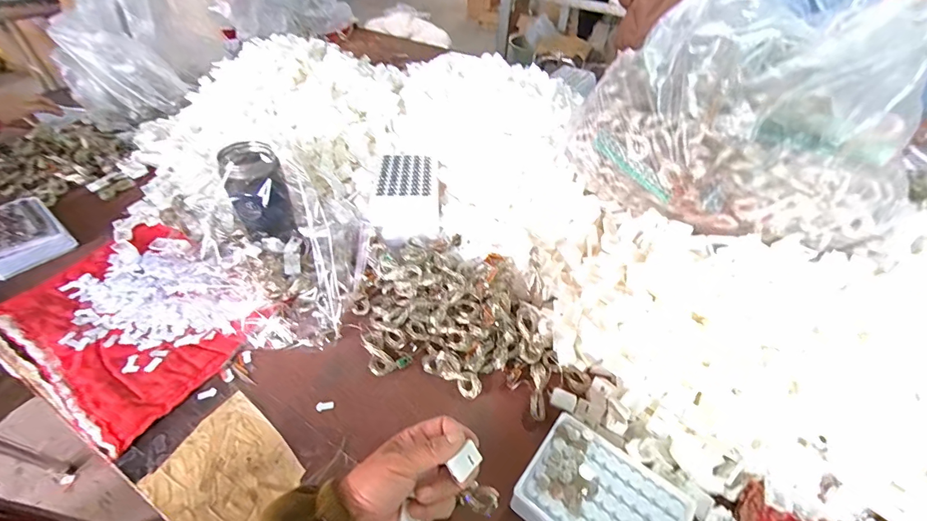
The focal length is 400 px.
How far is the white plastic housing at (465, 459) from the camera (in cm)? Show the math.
Opposite edges: (478, 448), (452, 476)
Real size ≈ 3.1 cm
Apparent size = √((478 - 452)² + (476 - 448)²) = 38 px
Distance from the camera = focal length × real size / apparent size = 400 × 3.1 / 38 = 32.6 cm
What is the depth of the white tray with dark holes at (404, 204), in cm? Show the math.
Opposite edges: (401, 154), (401, 243)
Real size ≈ 13.5 cm
Apparent size = 243 - 154 = 89 px
Distance from the camera = focal length × real size / apparent size = 400 × 13.5 / 89 = 60.7 cm
